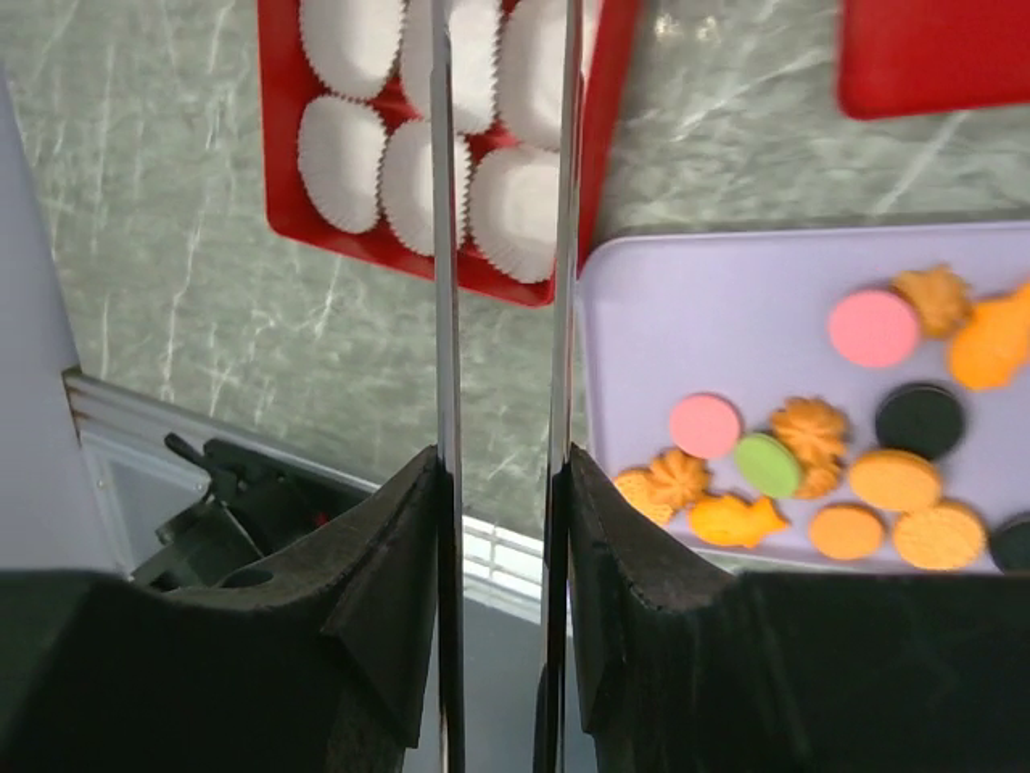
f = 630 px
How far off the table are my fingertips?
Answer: 26.6 cm.
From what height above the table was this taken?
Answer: 38.3 cm.
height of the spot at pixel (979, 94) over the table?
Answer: 0.0 cm.
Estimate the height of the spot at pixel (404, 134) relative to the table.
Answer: 2.6 cm.
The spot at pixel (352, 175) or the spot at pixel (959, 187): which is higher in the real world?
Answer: The spot at pixel (352, 175).
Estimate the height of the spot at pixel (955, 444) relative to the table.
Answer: 1.6 cm.
